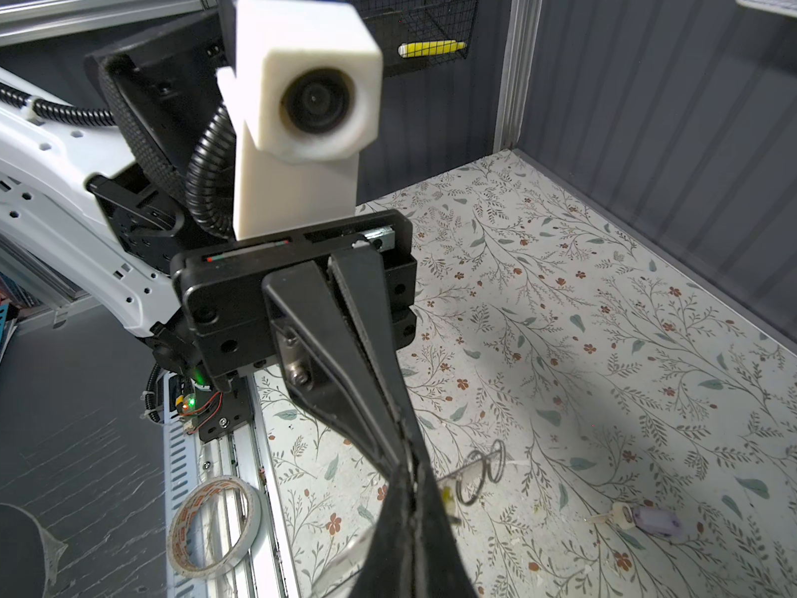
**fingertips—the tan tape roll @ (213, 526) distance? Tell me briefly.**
About 43.3 cm straight-line.

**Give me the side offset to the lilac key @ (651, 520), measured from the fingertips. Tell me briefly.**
25.9 cm right or so.

